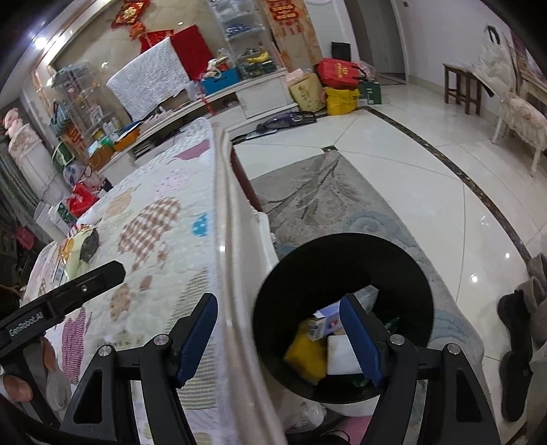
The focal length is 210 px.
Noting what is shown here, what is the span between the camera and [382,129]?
1.174 meters

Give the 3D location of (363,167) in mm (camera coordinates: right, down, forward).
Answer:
(453, -390, 973)

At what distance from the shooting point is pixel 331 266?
11.57 inches

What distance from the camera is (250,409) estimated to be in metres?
0.109

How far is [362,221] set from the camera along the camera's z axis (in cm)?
77.6

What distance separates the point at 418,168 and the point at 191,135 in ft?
3.445

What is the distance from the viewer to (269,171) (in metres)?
1.171

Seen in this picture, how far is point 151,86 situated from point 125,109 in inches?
14.90

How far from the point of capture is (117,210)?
369 millimetres

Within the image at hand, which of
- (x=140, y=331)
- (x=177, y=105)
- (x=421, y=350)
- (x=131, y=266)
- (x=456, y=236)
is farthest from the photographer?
(x=177, y=105)

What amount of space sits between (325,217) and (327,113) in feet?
4.012

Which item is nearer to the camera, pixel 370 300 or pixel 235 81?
pixel 370 300

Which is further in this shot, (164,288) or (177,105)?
(177,105)

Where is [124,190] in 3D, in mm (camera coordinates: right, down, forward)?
(-390, -138, 433)

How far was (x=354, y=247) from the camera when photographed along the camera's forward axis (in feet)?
0.877

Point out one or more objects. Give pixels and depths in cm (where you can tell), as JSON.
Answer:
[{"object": "grey rug", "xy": [342, 205], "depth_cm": 85.1}, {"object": "black trash bin", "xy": [342, 267], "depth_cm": 29.3}, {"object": "yellow packet", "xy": [304, 356]}, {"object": "white block", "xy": [342, 359]}]

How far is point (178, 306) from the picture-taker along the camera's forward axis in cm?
16.8

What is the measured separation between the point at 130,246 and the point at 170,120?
1649 millimetres
